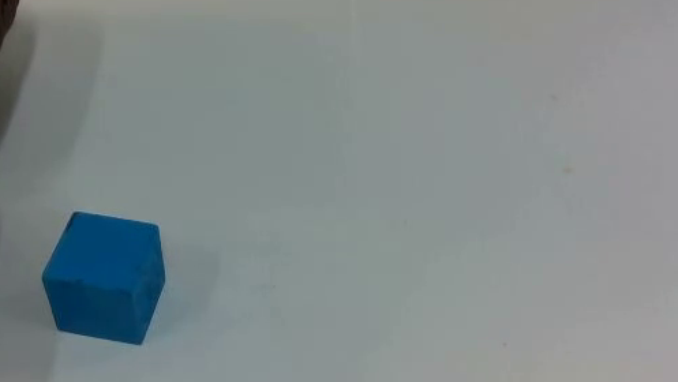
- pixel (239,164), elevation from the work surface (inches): 0.0
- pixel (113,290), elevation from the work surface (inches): 1.8
